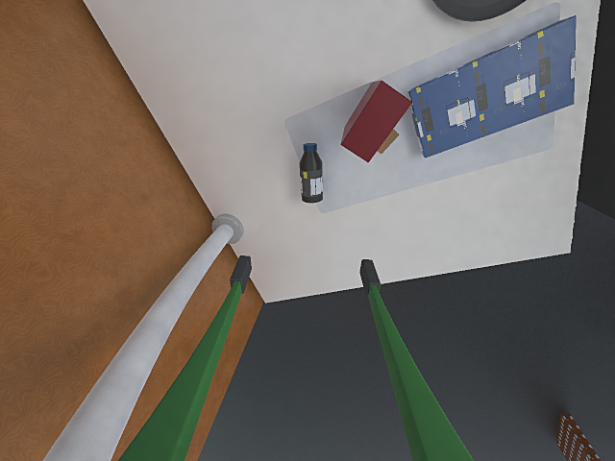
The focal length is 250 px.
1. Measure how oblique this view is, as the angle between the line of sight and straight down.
32°
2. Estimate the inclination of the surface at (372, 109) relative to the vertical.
90°
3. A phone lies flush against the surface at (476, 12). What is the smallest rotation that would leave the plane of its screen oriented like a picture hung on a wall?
65°
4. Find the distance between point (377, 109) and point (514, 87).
29.2 centimetres
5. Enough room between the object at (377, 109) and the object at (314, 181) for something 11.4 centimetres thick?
No
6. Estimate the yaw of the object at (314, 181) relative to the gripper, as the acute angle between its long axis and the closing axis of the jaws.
86°
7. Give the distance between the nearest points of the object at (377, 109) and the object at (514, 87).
2.6 centimetres
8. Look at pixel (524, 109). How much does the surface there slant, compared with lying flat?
0°
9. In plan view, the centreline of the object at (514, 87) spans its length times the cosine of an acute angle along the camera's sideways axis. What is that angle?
25°
